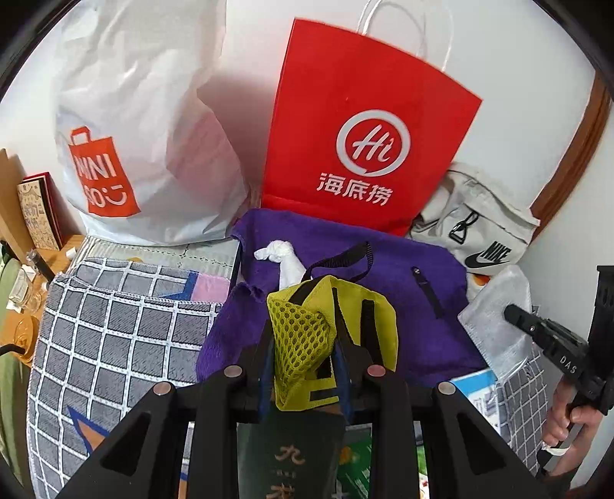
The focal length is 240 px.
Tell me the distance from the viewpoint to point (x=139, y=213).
About 18.6 cm
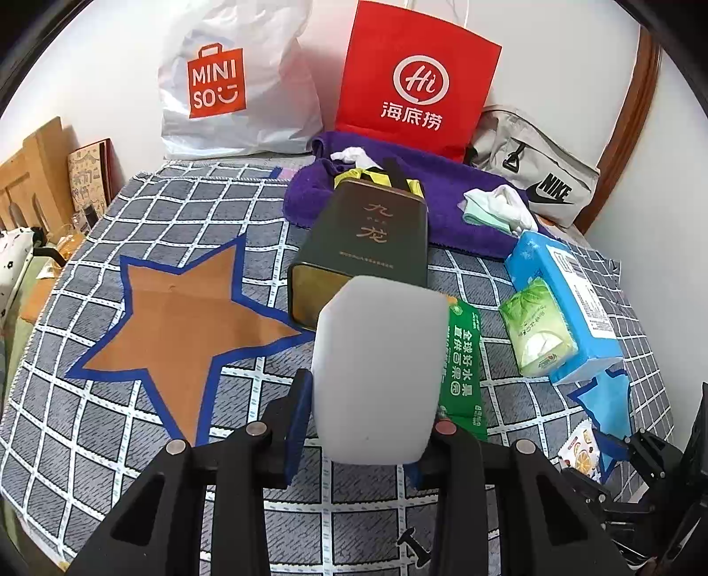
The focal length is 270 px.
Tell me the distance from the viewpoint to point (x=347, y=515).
About 11.8 cm
